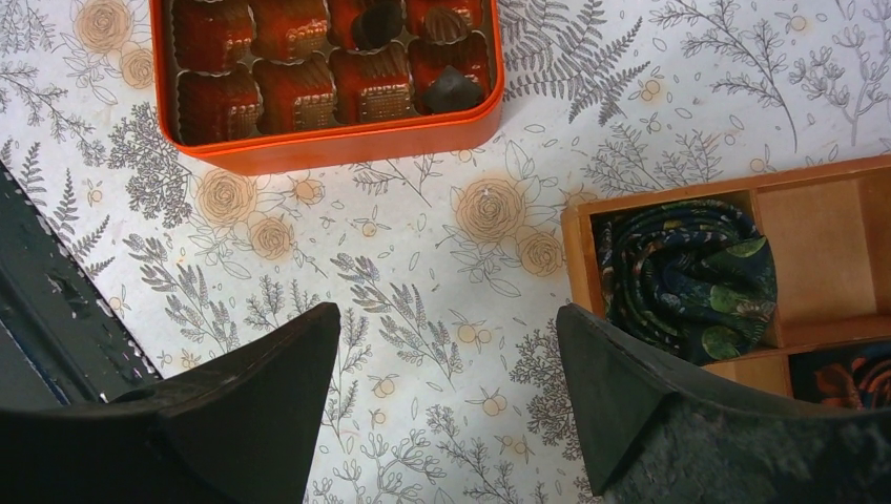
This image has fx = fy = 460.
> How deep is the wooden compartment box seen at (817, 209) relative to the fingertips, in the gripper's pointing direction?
Approx. 111 millimetres.
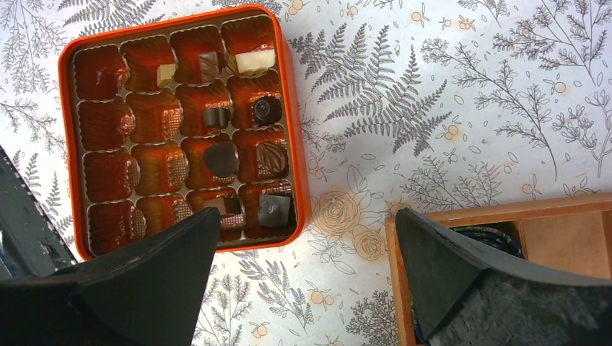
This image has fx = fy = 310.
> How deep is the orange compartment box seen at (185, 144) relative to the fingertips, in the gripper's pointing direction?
Approx. 101 millimetres.
